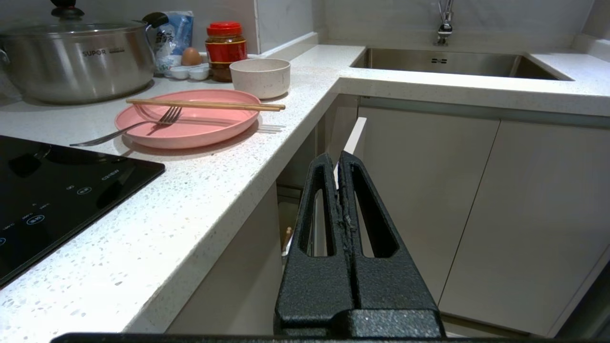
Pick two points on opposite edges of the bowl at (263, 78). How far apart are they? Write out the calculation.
Real size ≈ 10.6 cm
Edge pixels: (232, 78), (289, 78)
Apparent size = 289 − 232 = 57 px
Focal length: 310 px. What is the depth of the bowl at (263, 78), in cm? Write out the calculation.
Distance from the camera = focal length × real size ÷ apparent size = 310 × 10.6 ÷ 57 = 57.6 cm
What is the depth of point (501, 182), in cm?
75.0
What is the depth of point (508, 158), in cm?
71.2
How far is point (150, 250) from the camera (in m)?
0.25
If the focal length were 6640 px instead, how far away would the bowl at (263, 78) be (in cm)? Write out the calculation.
Distance from the camera = focal length × real size ÷ apparent size = 6640 × 10.6 ÷ 57 = 1234.8 cm
